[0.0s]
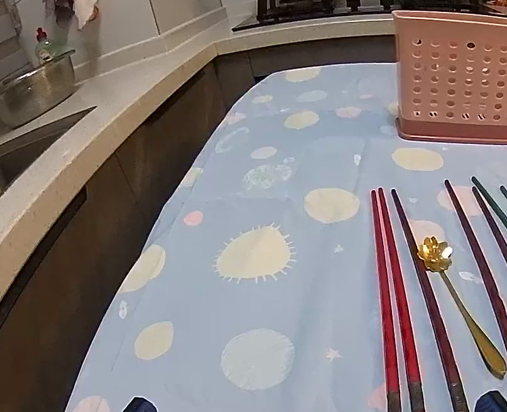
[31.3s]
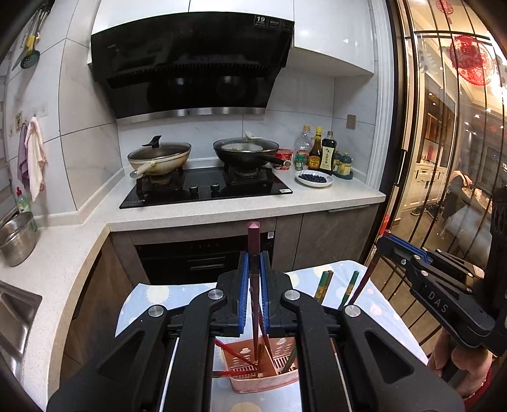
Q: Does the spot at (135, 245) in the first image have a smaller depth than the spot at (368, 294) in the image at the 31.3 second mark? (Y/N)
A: N
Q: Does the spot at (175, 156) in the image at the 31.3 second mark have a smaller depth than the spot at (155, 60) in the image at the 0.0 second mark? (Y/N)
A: Y
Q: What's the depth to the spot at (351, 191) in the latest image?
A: 0.907 meters
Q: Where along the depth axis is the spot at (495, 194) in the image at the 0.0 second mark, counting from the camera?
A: 0.307 meters
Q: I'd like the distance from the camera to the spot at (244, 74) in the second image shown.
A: 0.838 meters
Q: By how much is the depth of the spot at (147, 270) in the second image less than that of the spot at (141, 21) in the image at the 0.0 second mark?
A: 0.194 meters
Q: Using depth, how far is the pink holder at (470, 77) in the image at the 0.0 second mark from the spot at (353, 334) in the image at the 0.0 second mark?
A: 0.305 meters
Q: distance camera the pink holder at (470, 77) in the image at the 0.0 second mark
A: 0.351 meters
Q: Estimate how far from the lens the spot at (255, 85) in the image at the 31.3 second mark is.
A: 0.897 meters
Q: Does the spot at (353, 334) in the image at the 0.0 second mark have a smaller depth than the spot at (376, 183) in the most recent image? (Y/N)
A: Y
